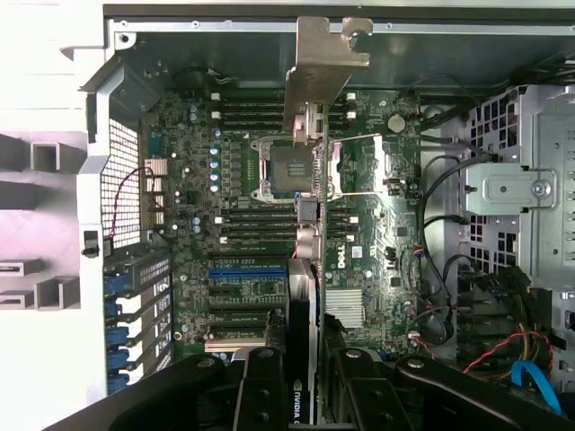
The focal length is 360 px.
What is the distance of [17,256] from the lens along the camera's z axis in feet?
1.34

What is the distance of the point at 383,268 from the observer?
40.6 cm

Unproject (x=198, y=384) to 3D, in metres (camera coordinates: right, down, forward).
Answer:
(-0.023, 0.043, 0.091)

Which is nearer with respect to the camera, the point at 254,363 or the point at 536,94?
the point at 254,363

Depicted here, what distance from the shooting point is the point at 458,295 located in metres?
0.36

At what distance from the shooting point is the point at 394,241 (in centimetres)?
40.6

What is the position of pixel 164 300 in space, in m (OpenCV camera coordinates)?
(-0.130, 0.086, 0.377)

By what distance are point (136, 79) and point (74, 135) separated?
0.17 meters

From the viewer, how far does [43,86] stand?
40.9 cm

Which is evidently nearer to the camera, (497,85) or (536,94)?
(536,94)

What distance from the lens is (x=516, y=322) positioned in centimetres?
33.2

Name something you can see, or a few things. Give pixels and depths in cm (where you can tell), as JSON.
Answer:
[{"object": "open processor socket", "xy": [289, 165], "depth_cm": 39.8}, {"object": "green motherboard", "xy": [367, 268], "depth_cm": 40.5}, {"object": "gpu", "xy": [307, 225]}]

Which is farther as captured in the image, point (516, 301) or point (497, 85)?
point (497, 85)

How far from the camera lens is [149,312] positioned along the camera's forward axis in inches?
13.11

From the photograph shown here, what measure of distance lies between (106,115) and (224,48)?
0.11 metres

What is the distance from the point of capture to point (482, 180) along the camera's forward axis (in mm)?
325

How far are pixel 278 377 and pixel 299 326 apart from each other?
0.04 metres
